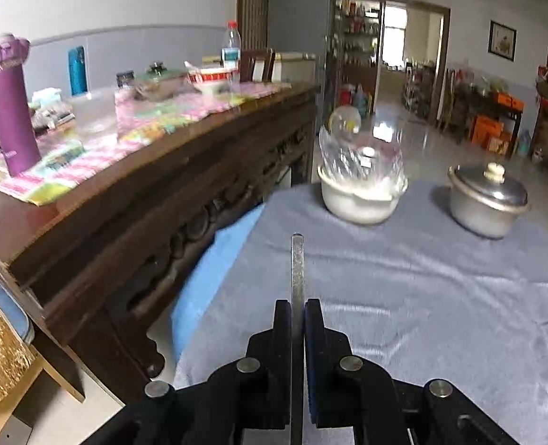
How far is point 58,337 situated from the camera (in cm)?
21.0

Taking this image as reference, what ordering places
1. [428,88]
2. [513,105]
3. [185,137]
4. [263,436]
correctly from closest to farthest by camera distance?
[263,436] → [185,137] → [513,105] → [428,88]

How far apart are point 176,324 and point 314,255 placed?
24.3 cm

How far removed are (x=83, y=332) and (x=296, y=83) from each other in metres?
0.903

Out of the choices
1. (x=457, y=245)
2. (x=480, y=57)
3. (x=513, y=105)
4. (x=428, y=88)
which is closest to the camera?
(x=457, y=245)

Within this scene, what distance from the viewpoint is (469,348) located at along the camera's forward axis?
0.300 metres

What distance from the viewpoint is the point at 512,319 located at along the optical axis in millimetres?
324

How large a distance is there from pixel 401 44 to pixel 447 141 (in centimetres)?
192.7

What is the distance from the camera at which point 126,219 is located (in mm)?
291

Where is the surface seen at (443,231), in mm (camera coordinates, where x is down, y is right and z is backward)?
(16, 346, -525)

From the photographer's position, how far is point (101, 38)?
3.273ft

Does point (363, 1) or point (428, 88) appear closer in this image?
point (363, 1)

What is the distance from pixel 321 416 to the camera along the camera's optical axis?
2.50 inches

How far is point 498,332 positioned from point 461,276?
12.7 cm

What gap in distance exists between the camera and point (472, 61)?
10.344ft

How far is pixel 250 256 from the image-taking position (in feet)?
1.526

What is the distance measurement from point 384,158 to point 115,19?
1.443 metres

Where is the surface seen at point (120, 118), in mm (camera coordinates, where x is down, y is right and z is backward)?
(-209, -308, -498)

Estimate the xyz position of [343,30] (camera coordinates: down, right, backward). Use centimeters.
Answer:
(-287.1, 97.3, -353.5)

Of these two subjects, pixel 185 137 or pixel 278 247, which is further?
pixel 278 247

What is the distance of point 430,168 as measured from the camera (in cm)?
240.8

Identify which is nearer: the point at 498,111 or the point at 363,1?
the point at 498,111

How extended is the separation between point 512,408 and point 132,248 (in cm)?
50.8
